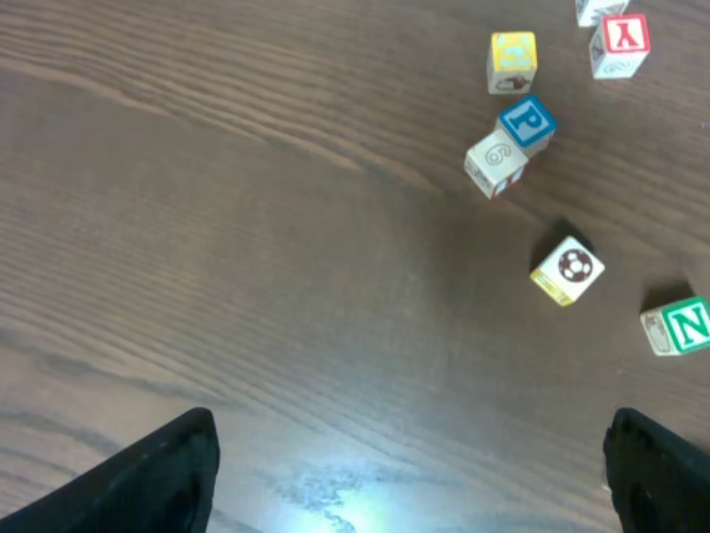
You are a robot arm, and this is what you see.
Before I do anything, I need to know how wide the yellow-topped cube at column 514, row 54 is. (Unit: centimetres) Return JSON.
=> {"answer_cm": 3.3}
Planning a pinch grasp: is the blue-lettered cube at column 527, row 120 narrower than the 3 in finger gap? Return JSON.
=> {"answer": true}
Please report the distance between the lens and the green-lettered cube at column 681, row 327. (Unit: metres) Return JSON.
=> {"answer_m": 0.291}
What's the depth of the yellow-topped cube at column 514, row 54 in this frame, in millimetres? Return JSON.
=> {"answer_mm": 331}
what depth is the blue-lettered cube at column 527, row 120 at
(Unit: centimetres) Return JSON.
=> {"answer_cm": 32.1}
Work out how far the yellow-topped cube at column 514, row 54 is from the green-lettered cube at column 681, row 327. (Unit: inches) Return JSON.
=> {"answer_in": 8.3}
